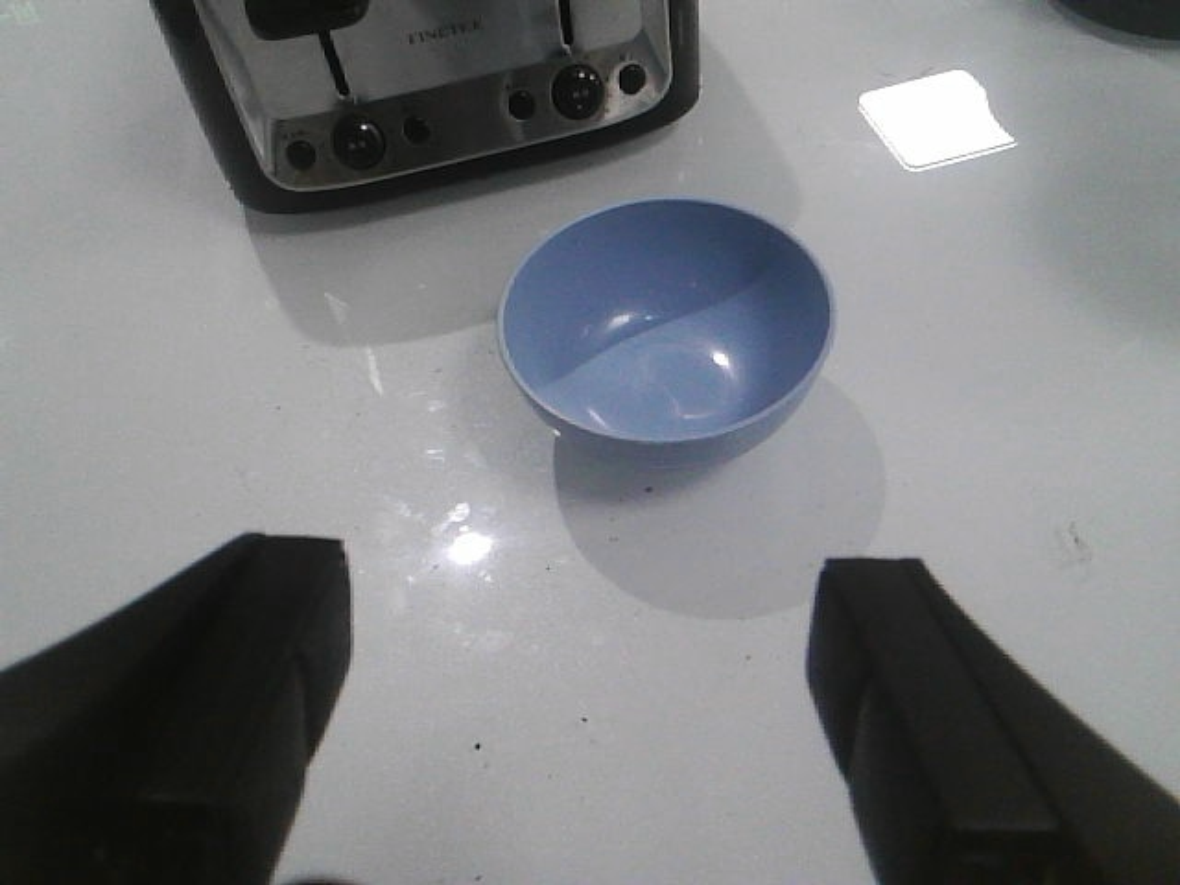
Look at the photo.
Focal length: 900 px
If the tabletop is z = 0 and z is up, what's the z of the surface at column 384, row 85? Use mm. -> around 73 millimeters
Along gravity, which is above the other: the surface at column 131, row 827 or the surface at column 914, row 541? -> the surface at column 131, row 827
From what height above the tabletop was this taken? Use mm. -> around 320 millimeters
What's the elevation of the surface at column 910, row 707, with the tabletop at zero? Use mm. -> around 235 millimeters
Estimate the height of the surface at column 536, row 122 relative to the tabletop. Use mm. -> around 40 millimeters
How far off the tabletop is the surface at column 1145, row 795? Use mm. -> around 240 millimeters
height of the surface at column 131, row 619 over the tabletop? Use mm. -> around 243 millimeters
